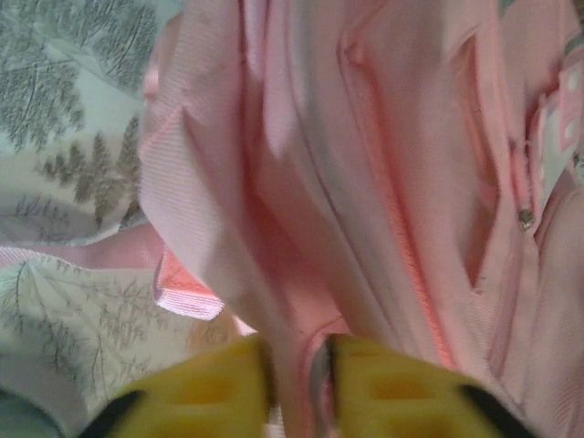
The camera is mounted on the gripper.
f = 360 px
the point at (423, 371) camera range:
7 cm.
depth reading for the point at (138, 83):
19 cm.
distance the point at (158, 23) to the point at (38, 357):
19 cm.
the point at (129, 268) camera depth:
20 cm.
